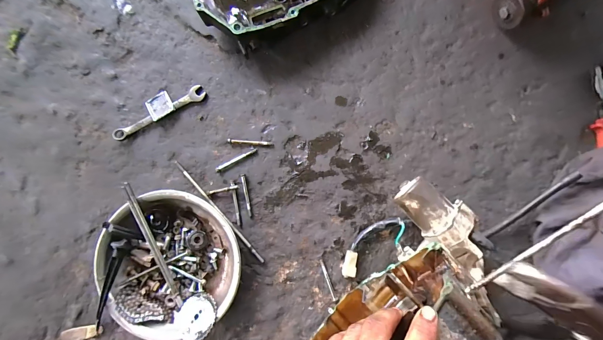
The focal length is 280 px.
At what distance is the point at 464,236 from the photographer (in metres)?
0.329

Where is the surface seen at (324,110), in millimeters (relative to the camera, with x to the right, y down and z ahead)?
(35, -91, 435)

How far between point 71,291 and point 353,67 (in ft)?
1.864

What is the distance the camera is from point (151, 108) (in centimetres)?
45.3

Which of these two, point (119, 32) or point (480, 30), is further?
point (119, 32)

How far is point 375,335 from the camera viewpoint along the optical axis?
218 millimetres

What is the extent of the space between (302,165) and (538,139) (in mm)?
340

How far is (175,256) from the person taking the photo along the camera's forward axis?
0.433 meters

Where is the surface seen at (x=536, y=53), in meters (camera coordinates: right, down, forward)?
(0.342, -0.170, 0.415)

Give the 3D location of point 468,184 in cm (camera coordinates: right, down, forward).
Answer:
(24.3, 2.1, 41.4)

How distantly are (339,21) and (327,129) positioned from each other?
0.544 ft

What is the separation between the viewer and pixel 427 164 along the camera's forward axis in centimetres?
41.5

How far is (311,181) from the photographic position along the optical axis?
0.431 meters

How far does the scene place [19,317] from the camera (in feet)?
1.527

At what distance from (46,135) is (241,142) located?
1.063ft

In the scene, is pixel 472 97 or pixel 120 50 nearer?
pixel 472 97

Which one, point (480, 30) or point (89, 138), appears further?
point (89, 138)

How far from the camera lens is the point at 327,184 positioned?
428mm

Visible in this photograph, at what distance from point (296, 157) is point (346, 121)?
93mm

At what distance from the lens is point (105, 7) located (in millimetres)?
466

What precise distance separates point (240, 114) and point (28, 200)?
0.368 m
